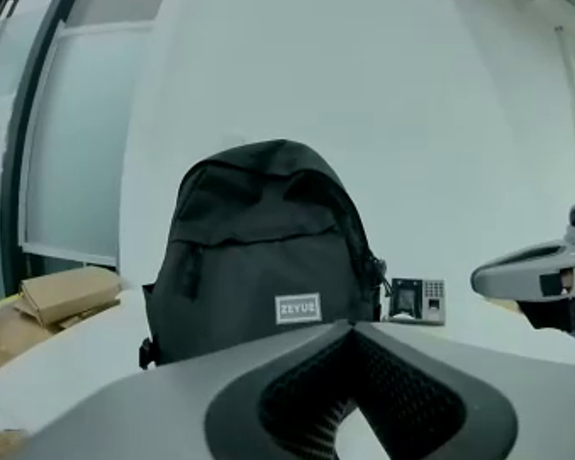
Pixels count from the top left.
How far is pixel (114, 280) from where the picture was taken? In cm, please. Round it. Tell me briefly.
78 cm from the camera.

How far away does the backpack @ (265, 255) sit from the point where this was shot? In cm, please. Round it. Tell me briefly.
The camera is 32 cm from the backpack @ (265, 255).

Quick one: depth of pixel (553, 63)? In cm, please. Round it. Tell me briefly.
I'd estimate 86 cm.

How far is it from pixel (455, 223) over to pixel (163, 206)? In cm, please. Round it. Tell me briefly.
About 110 cm, straight-line.

what is distance of pixel (163, 206) to the camera
In cm, please. Round it. Tell me briefly.
Looks like 85 cm.

In this picture, how far from the camera is pixel (428, 50)? In cm, please. Round it. Tell me briefly.
About 83 cm from the camera.

Tell me how far into the scene pixel (455, 223) sits, measured from the camera. In cm, please. Round it. Tell me briefly.
Close to 90 cm.

